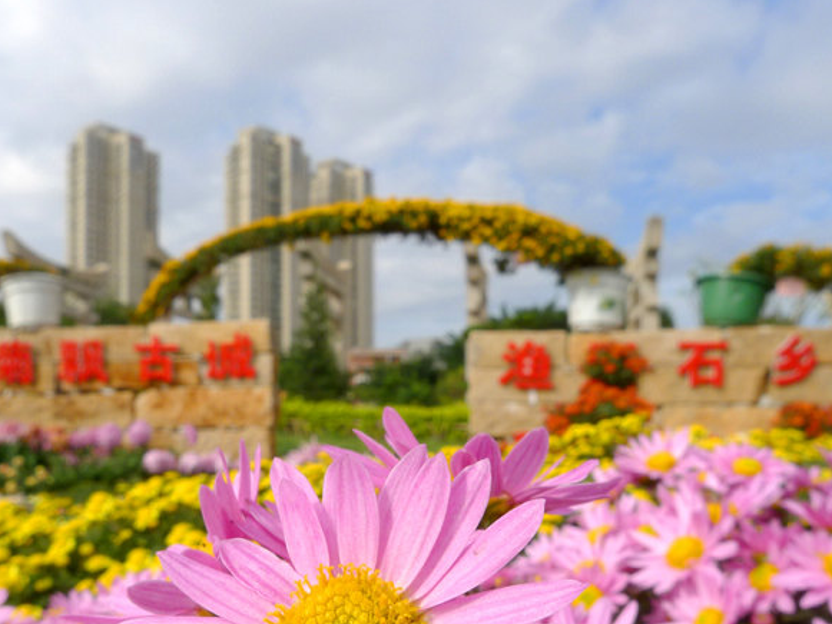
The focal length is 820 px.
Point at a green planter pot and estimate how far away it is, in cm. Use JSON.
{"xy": [732, 298], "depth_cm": 434.9}
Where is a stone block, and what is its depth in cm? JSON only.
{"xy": [65, 410], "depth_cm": 447.9}
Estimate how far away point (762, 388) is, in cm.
431.3
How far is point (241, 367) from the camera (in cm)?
424.8
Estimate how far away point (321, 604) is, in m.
0.961
